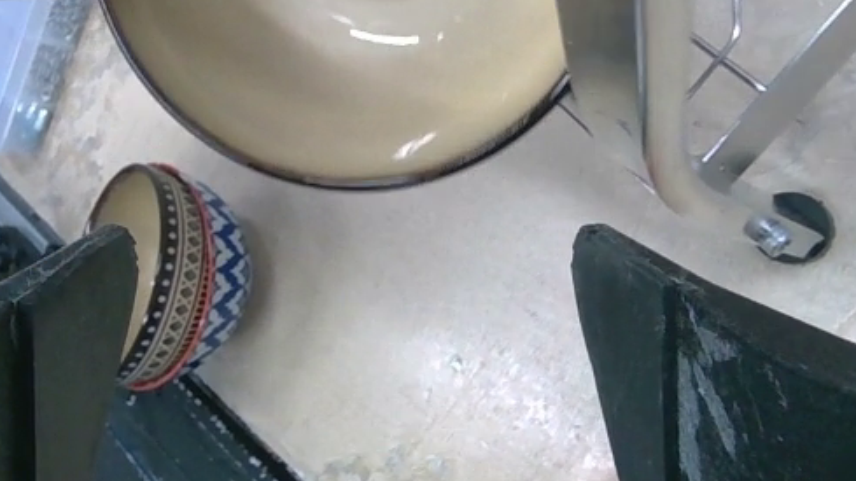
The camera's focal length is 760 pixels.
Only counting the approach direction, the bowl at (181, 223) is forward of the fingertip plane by 0.121 meters.
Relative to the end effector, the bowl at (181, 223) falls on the left.
